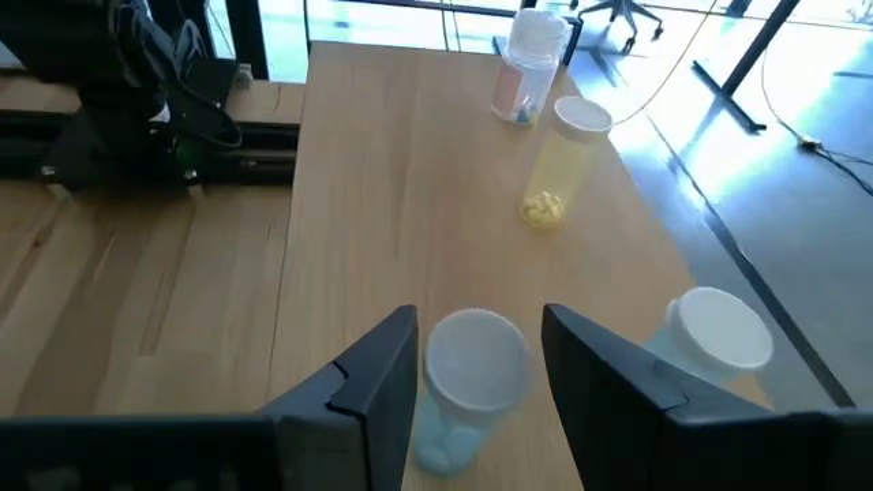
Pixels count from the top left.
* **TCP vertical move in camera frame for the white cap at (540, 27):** up
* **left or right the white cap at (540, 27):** right
